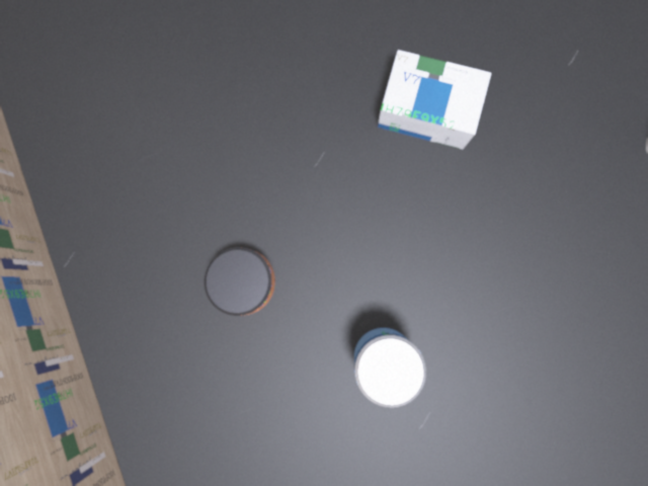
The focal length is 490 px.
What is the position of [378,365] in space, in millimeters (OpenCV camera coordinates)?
(56, 127, 511)

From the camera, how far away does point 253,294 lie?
60.1 cm

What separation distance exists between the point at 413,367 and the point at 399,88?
12.70 inches

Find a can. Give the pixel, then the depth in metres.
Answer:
(239, 281), 0.603 metres

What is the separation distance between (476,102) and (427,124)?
0.061 m

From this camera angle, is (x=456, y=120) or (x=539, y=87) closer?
(x=456, y=120)

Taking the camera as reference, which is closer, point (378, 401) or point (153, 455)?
point (378, 401)

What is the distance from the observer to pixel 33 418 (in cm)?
67.4

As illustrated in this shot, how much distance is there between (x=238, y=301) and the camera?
0.601m

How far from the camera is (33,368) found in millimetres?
713

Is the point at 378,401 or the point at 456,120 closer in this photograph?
the point at 378,401

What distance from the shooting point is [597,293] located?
613 millimetres

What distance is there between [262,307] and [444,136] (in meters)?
0.315

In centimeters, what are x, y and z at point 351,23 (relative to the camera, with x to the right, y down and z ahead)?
(3.8, -29.7, 66.4)

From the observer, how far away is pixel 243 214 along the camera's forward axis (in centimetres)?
64.7

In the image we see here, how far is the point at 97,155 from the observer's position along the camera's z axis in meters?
0.665

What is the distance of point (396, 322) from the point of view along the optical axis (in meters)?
0.623

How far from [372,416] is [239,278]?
0.239m

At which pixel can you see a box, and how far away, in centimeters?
(433, 99), 58.2 centimeters
